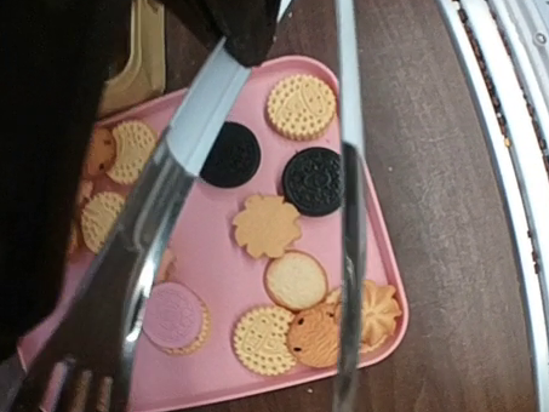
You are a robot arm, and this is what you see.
Is the camera more than 10 centimetres away from point column 372, row 239?
A) No
B) Yes
Answer:
B
What is the distance between the camera and point column 232, row 73?
A) 32.5 centimetres
B) 11.6 centimetres
C) 19.4 centimetres
Answer:
B
Of point column 215, row 87 and point column 438, row 319, which is a longer way from the camera?
A) point column 215, row 87
B) point column 438, row 319
Answer:
B
Estimate the distance that separates point column 435, row 131 and point column 372, row 239.
A) 9.1 centimetres
B) 6.0 centimetres
Answer:
A
I want to know how far point column 256, row 146 is from the camera.
A) 27.6 centimetres
B) 19.5 centimetres
Answer:
A
How long would a straight line from point column 256, row 146 to point column 438, row 319 be?
A) 25.2 centimetres
B) 17.3 centimetres
C) 11.8 centimetres
D) 36.7 centimetres
Answer:
B
How far away from the viewer does point column 239, row 262 sit?
A) 41.2 centimetres
B) 27.6 centimetres
C) 18.5 centimetres
D) 61.6 centimetres
Answer:
B
What's the length of the vector from point column 239, row 262 to point column 215, row 87?
A) 4.7 centimetres
B) 9.2 centimetres
C) 18.1 centimetres
Answer:
C
